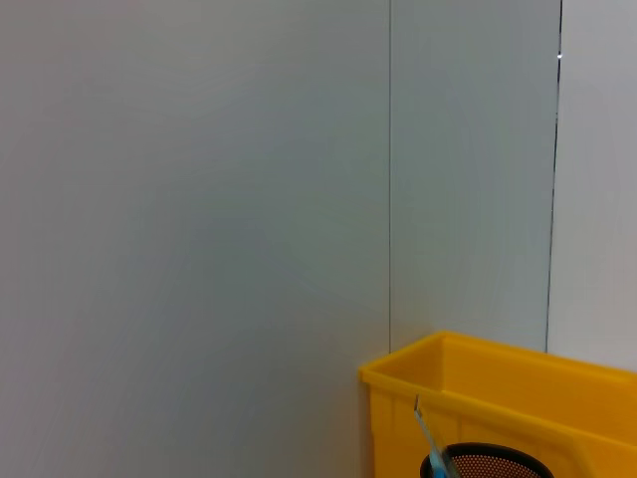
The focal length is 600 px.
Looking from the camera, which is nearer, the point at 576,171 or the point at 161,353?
the point at 161,353

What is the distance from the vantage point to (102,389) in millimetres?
340

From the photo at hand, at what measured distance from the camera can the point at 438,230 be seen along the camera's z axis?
608 millimetres

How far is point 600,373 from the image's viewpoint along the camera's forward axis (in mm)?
518

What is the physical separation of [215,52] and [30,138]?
0.13 m

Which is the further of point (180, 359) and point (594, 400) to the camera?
point (594, 400)

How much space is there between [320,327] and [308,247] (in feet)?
0.22

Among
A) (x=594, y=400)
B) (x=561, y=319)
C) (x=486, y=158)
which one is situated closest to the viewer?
(x=594, y=400)

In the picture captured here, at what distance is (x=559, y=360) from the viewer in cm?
54.4

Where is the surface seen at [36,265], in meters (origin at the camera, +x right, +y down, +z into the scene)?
(-0.137, 0.012, 0.305)

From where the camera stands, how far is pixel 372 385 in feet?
1.70

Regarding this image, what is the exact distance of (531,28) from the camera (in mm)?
730

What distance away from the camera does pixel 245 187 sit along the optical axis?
1.326 feet

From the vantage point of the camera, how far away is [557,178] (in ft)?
2.73

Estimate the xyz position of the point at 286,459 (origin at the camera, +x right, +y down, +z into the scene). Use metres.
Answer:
(-0.019, 0.166, 0.463)

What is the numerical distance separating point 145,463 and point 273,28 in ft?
0.95

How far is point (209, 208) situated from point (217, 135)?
46mm

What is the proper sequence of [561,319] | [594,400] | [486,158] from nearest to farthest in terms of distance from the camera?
[594,400] < [486,158] < [561,319]

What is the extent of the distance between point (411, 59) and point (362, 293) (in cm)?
21.2

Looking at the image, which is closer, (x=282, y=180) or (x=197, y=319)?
(x=197, y=319)

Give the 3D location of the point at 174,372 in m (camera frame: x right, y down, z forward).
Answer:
(-0.084, 0.081, 0.376)

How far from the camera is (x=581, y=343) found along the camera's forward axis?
85.2 centimetres

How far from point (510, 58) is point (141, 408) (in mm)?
556
